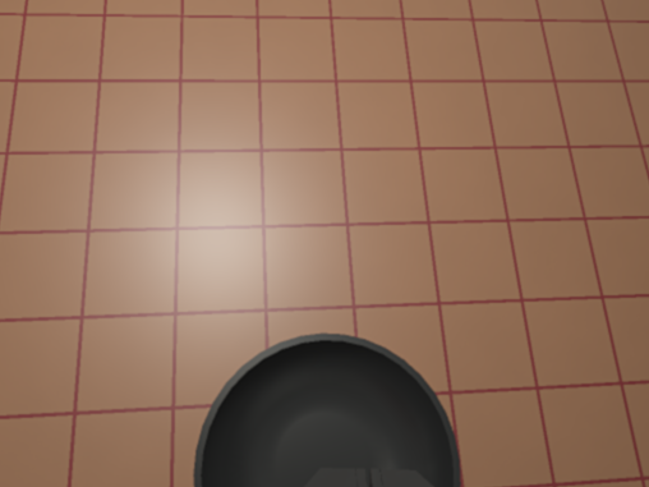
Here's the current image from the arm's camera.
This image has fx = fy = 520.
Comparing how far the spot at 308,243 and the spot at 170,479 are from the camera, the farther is the spot at 308,243.
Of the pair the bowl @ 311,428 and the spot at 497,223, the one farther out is the spot at 497,223.
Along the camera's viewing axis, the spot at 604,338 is 27.0 cm out.
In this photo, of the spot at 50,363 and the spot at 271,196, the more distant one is the spot at 271,196.
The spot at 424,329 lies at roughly 26.2 cm from the camera.
